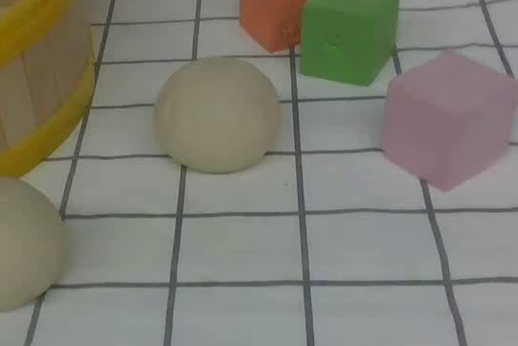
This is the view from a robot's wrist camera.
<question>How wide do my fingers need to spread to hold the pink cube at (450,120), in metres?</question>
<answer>0.051 m</answer>
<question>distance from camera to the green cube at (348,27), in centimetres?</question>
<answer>38.0 cm</answer>
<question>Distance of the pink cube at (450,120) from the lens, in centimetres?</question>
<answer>31.8 cm</answer>
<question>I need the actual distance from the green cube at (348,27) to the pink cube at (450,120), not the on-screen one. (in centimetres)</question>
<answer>8.4 cm</answer>
